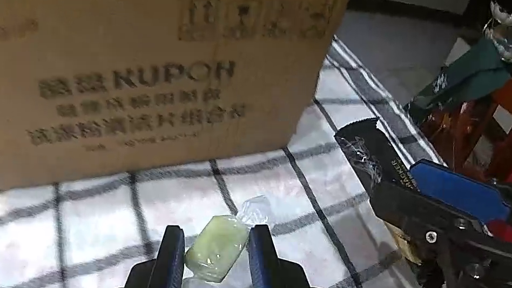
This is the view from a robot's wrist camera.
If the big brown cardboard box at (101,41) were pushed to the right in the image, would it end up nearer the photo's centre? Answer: yes
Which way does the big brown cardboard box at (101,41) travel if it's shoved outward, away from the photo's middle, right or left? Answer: left
